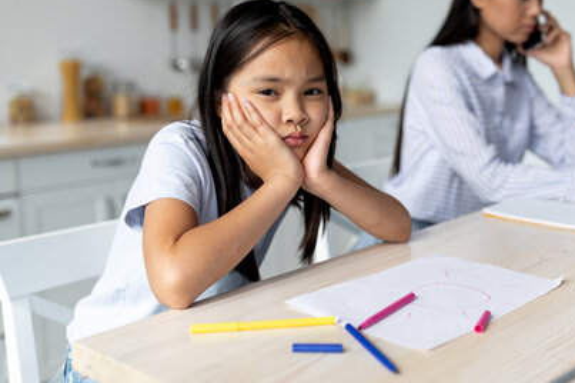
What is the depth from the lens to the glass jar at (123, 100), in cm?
305.9
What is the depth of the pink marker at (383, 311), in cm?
75.6
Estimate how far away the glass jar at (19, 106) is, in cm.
278.1
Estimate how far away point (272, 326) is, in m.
0.713
